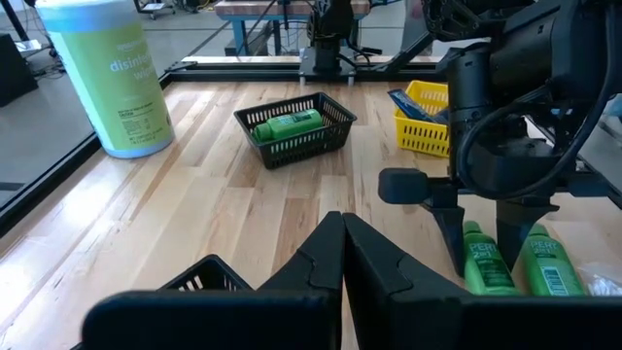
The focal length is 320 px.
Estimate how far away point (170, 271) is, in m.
0.32
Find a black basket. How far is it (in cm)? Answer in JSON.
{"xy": [323, 140], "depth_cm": 45.3}
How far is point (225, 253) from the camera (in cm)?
33.5
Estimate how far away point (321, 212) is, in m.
0.38
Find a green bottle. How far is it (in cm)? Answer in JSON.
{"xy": [487, 272], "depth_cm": 27.8}
